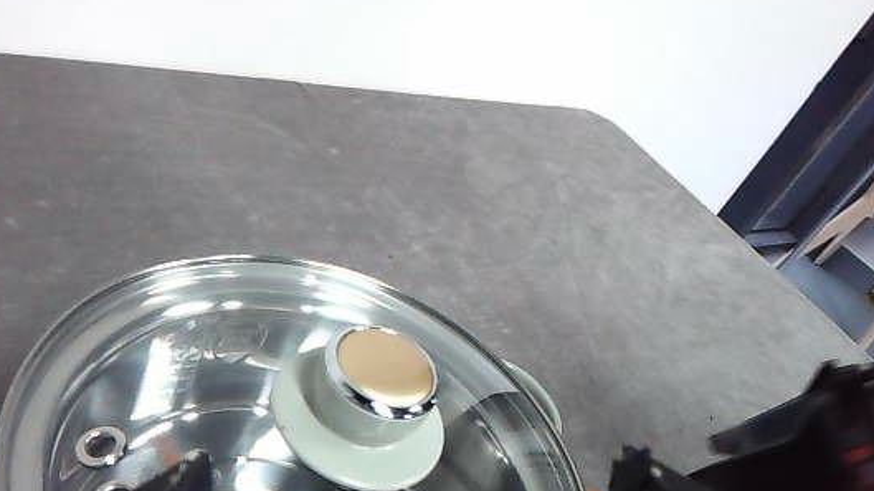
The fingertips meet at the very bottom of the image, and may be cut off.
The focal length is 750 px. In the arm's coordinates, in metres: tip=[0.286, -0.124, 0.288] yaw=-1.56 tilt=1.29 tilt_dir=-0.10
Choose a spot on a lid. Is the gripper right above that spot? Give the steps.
Lid: pixel (285, 470)
Spot straight below the gripper: below the image
Gap right in the image ≈ 0.010 m
Gap up in the image ≈ 0.189 m
Image right, in the arm's axes = (cos(yaw), sin(yaw)) = (cos(-1.56), sin(-1.56)) = (0.011, -1.000)
Image up, in the arm's axes = (-sin(yaw), cos(yaw)) = (1.000, 0.011)
Move = gap right × image right + gap up × image up = 0.010 × (0.011, -1.000) + 0.189 × (1.000, 0.011) = (0.189, -0.008) m
New position = tip + move = (0.286, -0.124) + (0.189, -0.008) = (0.475, -0.132) m
Length of the move = √(0.189² + (-0.008)²) = 0.189 m
Lined up (within 0.02 m)? 0.189 ≥ 0.02, so no
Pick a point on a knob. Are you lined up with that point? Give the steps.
Knob: pixel (369, 397)
Spot straight below the gripper: below the image
Gap right in the image ≈ 0.013 m
Gap up in the image ≈ 0.102 m
Image right, in the arm's axes = (cos(yaw), sin(yaw)) = (cos(-1.56), sin(-1.56)) = (0.011, -1.000)
Image up, in the arm's axes = (-sin(yaw), cos(yaw)) = (1.000, 0.011)
Move = gap right × image right + gap up × image up = 0.013 × (0.011, -1.000) + 0.102 × (1.000, 0.011) = (0.102, -0.012) m
New position = tip + move = (0.286, -0.124) + (0.102, -0.012) = (0.388, -0.136) m
Length of the move = √(0.102² + (-0.012)²) = 0.103 m
Lined up (within 0.02 m)? 0.103 ≥ 0.02, so no
